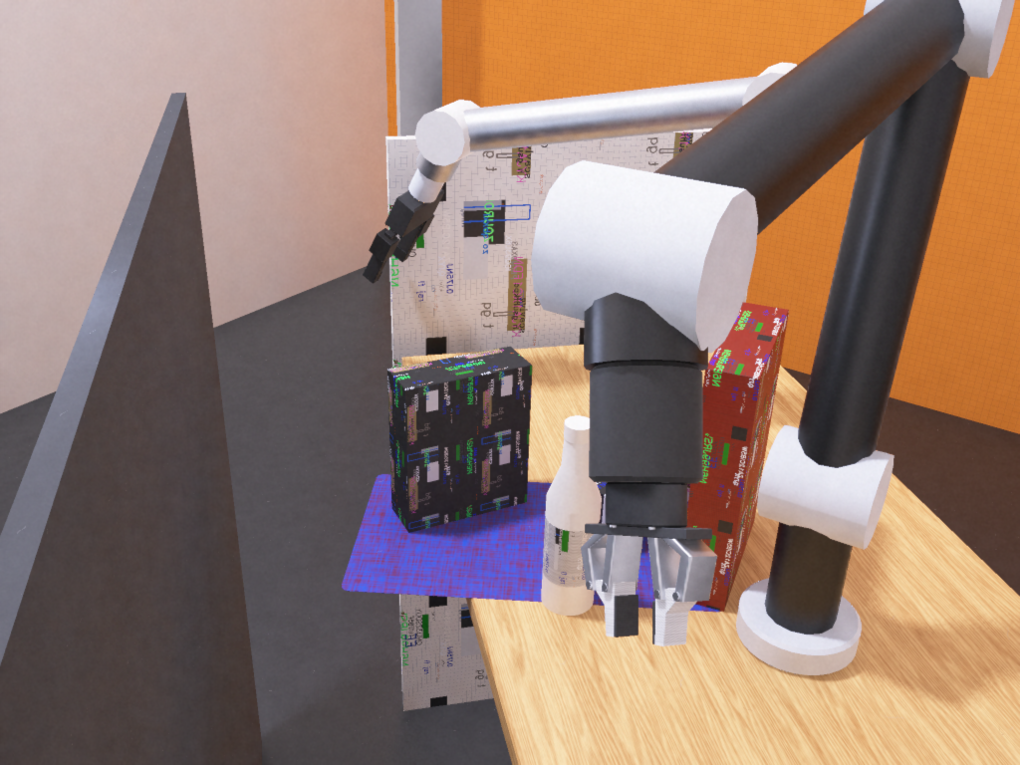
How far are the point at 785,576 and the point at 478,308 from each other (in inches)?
33.57

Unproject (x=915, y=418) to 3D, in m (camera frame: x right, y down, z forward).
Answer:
(1.357, 0.122, 3.363)

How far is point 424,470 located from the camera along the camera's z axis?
123.0 cm

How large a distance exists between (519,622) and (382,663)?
1238 millimetres

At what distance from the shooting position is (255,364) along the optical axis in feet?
11.805

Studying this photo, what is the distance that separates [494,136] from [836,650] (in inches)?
31.08

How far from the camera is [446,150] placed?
139.5 centimetres

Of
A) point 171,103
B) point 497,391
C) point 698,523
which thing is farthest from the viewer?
point 171,103

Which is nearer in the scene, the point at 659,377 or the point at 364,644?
the point at 659,377

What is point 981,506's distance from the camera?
114.14 inches

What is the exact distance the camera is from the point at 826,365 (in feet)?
3.161

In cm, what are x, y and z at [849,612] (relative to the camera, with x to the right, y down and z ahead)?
(36.9, 24.9, 109.3)

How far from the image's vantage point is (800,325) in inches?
141.51

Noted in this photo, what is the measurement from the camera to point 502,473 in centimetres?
128.8

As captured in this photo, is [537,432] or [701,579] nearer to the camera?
[701,579]

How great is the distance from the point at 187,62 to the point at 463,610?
2.319 m

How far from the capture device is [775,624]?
1.072 metres

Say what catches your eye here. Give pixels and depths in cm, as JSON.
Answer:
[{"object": "box", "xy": [736, 438], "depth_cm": 104.4}]
